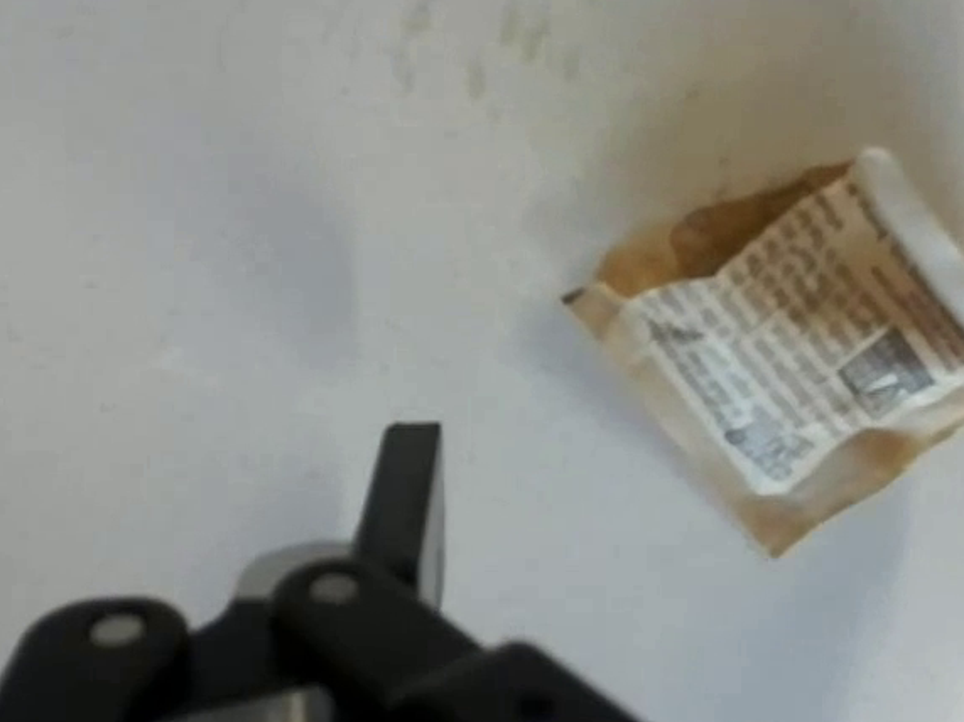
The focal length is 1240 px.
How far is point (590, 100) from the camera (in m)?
0.169
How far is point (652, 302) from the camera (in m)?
0.164
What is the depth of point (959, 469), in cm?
18.6
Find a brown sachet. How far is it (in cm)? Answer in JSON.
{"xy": [802, 351], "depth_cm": 16.8}
